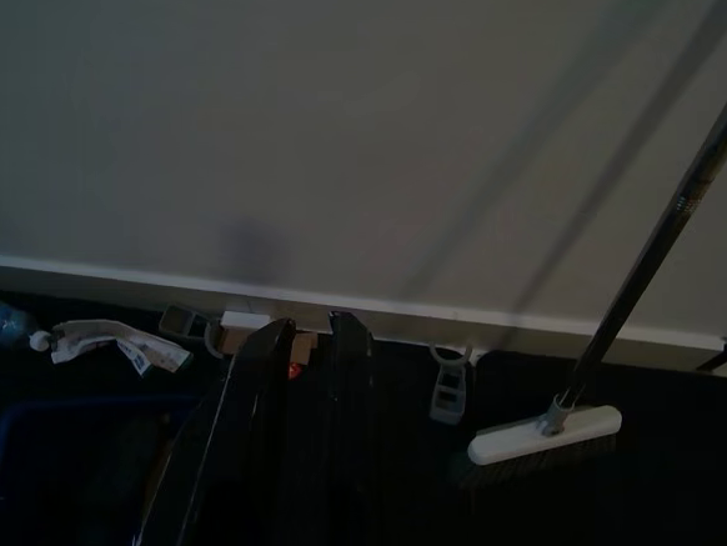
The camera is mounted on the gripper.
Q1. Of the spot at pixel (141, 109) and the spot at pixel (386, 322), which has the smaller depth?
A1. spot at pixel (141, 109)

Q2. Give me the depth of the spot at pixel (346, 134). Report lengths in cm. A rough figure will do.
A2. 49

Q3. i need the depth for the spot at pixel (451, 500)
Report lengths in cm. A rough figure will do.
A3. 71

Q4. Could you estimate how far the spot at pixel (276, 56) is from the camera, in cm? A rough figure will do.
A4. 42

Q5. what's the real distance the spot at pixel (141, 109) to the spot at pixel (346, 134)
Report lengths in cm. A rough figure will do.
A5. 20

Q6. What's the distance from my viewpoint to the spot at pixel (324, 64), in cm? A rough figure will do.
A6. 42

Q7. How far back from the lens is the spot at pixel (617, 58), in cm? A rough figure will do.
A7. 39

